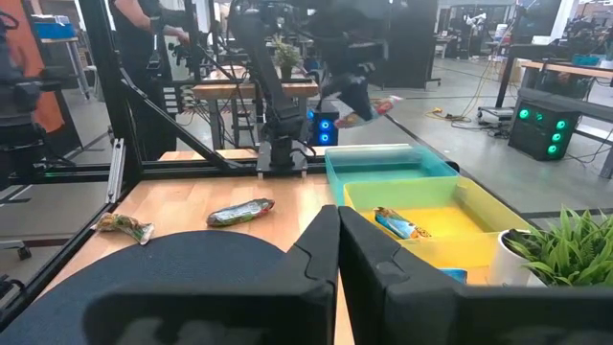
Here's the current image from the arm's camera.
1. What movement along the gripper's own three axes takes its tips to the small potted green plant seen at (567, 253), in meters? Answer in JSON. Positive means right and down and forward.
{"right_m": 0.263, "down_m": 0.138, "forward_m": 0.173}
